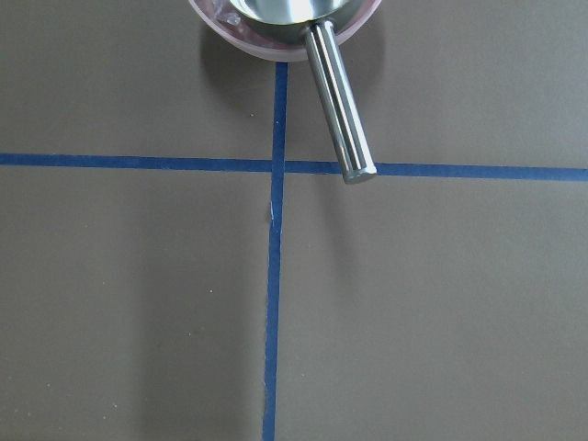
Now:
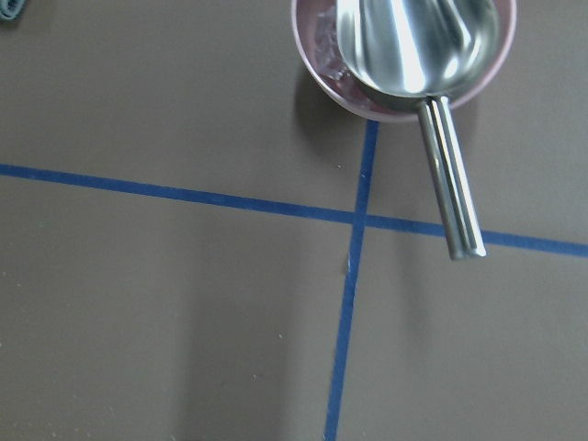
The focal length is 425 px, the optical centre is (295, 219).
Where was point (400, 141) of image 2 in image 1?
[310, 84]
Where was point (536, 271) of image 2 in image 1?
[454, 197]
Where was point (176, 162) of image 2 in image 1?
[86, 128]
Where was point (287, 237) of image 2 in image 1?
[207, 192]
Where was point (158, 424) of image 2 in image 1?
[99, 394]
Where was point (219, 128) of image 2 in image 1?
[126, 89]
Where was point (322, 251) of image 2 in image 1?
[245, 202]
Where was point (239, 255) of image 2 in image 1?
[161, 216]
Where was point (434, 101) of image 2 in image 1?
[317, 26]
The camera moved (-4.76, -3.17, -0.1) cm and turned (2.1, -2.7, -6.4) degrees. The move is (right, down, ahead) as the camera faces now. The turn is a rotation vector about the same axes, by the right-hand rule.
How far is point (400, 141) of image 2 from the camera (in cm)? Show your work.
In image 1: (310, 84)
Lens distortion: small
Corrected for the turn = (310, 84) rotated by (-2.1, 2.7, 6.4) degrees = (344, 104)
Disparity in x = 344 − 400 = -56 px
Pixels from centre = 344 − 295 = 49 px
Depth = (focal length × move right − pixels from centre × move ahead) / disparity = (425 × (-4.76) − 49 × (-0.1)) / (-56) = (-2023 − (-4.9)) / (-56) = -2018.1 / (-56) = 36.0 cm
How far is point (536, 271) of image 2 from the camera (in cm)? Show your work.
In image 1: (454, 197)
Lens distortion: small
Corrected for the turn = (454, 197) rotated by (-2.1, 2.7, 6.4) degrees = (478, 232)
Disparity in x = 478 − 536 = -58 px
Pixels from centre = 478 − 295 = 183 px
Depth = (focal length × move right − pixels from centre × move ahead) / disparity = (425 × (-4.76) − 183 × (-0.1)) / (-58) = (-2023 − (-18.3)) / (-58) = -2004.7 / (-58) = 34.6 cm
